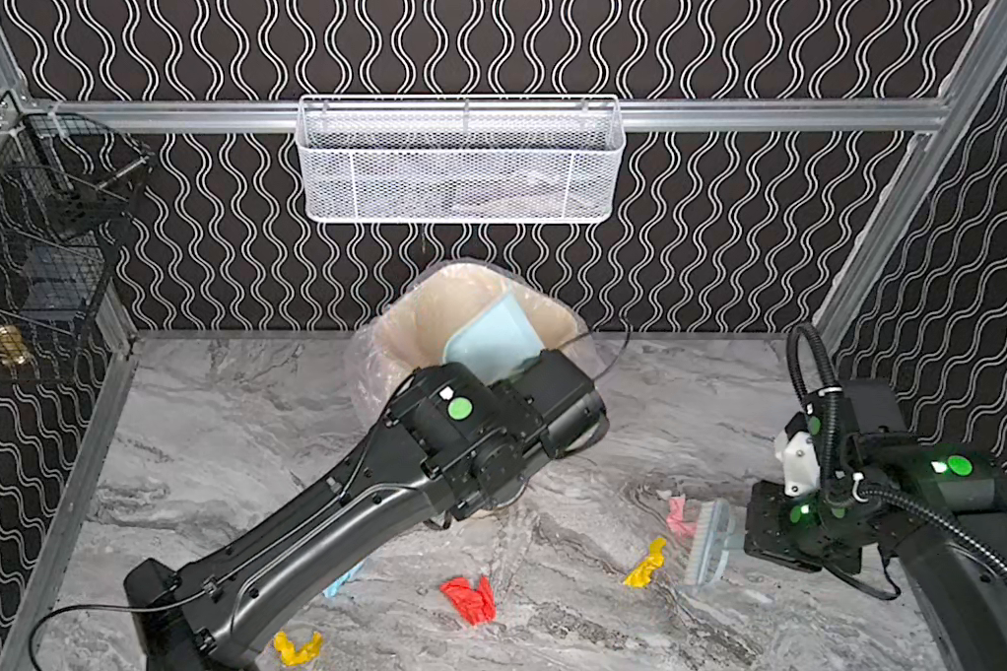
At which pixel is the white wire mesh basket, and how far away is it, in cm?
(441, 161), 104.4 cm
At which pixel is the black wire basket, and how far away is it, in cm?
(15, 273), 94.1 cm
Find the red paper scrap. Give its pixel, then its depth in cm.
(475, 602), 91.1 cm
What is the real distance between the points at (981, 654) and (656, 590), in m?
0.501
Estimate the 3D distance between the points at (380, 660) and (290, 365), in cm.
51.7
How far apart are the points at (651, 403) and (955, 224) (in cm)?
45.0
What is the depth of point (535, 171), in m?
0.964
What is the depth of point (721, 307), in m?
1.234
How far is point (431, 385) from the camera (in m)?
0.488
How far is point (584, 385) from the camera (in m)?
0.537
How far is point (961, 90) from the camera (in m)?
0.907
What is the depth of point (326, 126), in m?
0.943
